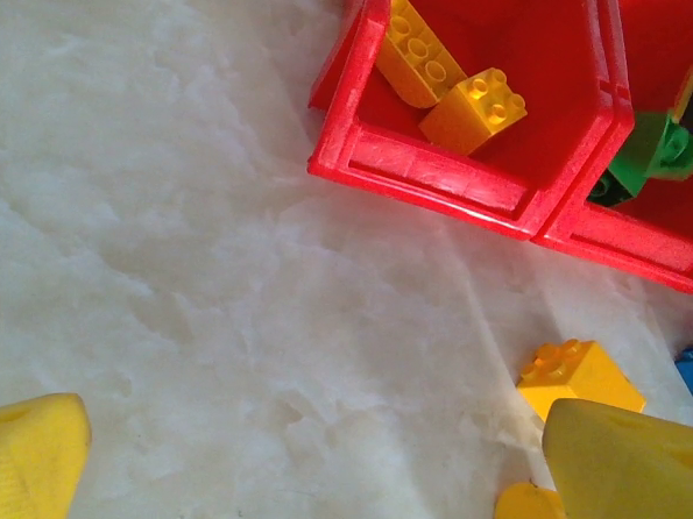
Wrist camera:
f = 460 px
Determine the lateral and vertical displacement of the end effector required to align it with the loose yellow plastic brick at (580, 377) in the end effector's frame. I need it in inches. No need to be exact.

It's 5 inches right and 3 inches down in the gripper's frame.

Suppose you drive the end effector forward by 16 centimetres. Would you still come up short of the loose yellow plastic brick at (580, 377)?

no

